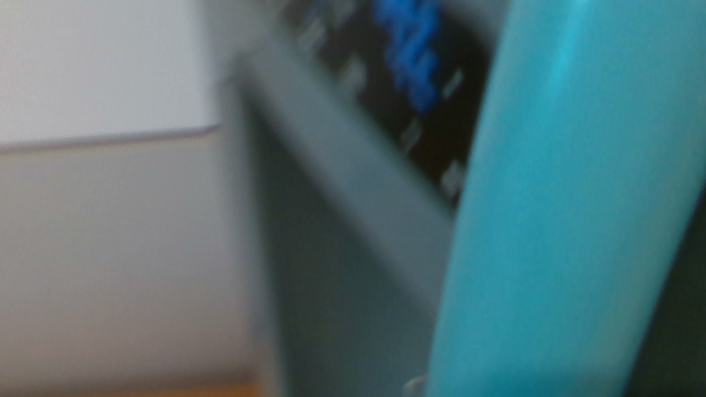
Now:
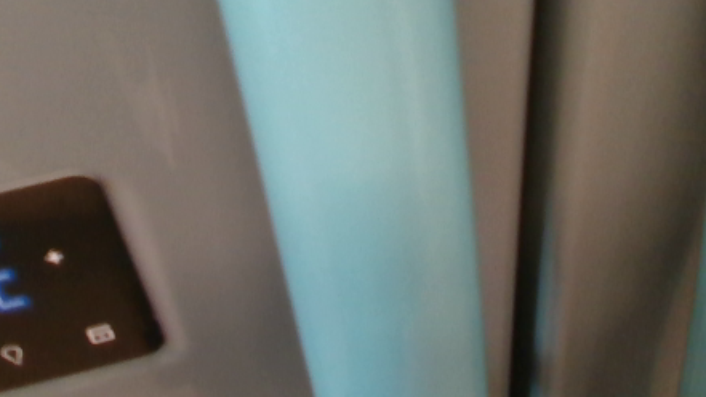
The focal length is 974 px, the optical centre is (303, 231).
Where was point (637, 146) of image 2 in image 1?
out of view
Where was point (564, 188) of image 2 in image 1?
out of view
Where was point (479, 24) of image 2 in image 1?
out of view
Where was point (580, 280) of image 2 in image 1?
out of view
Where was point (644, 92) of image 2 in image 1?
out of view
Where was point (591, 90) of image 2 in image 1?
out of view
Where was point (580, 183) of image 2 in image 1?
out of view
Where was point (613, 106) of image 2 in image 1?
out of view
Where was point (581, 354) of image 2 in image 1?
out of view
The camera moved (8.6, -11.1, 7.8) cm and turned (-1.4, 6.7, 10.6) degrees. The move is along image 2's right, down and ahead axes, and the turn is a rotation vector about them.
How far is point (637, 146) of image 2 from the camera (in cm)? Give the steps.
Same point in image 1: out of view, so can't triangulate
Depth by eye ~ 12.1 cm
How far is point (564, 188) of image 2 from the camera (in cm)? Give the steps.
Same point in image 1: out of view, so can't triangulate
Depth by eye ~ 12.4 cm
